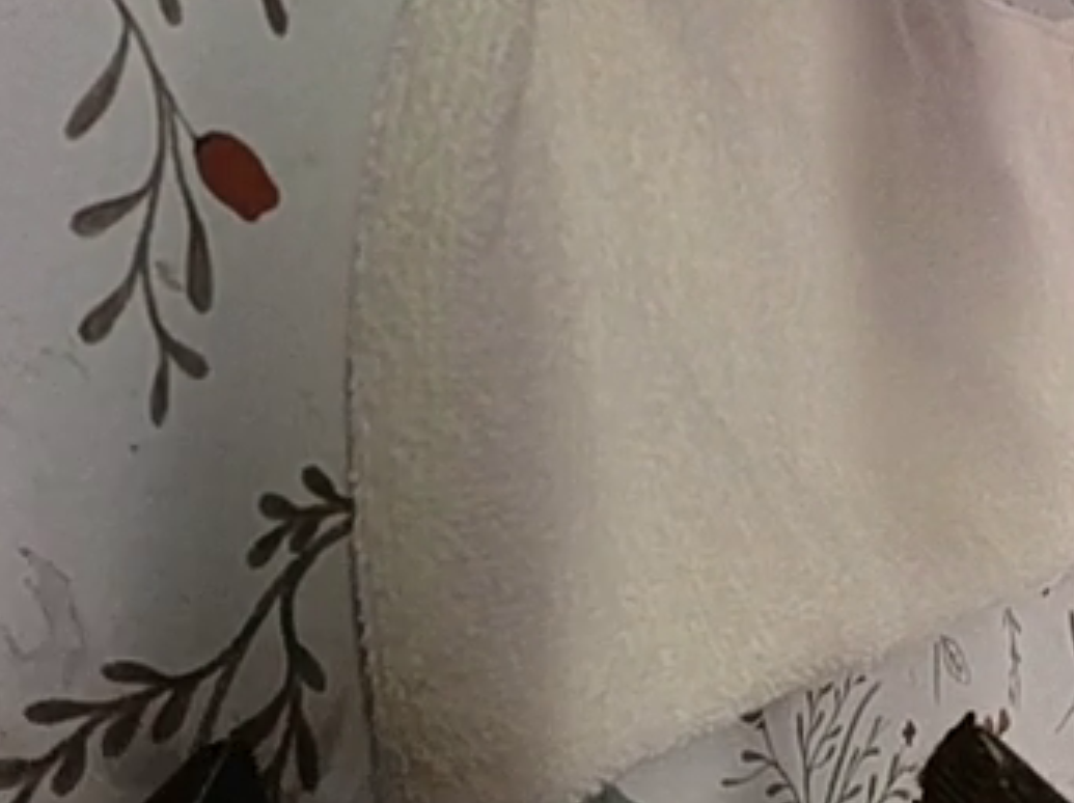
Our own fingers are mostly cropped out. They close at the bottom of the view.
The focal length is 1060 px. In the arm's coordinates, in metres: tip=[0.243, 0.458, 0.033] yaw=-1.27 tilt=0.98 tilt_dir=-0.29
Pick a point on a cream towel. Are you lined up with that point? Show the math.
Cream towel: at (773, 350)
Where the gripper would land if it went straight down: (501, 774)
Error right in the image ≈ 0.049 m
Error up in the image ≈ 0.054 m
Image right, in the arm's axes = (cos(yaw), sin(yaw)) = (cos(-1.27), sin(-1.27)) = (0.296, -0.955)
Image up, in the arm's axes = (-sin(yaw), cos(yaw)) = (0.955, 0.296)
Move = error right · image right + error up · image up = 0.049 · (0.296, -0.955) + 0.054 · (0.955, 0.296) = (0.066, -0.031) m
Target = tip + move = (0.243, 0.458) + (0.066, -0.031) = (0.309, 0.427) m
Distance to move = √(0.066² + (-0.031)²) = 0.073 m
Lined up (within 0.02 m)? 0.073 ≥ 0.02, so no
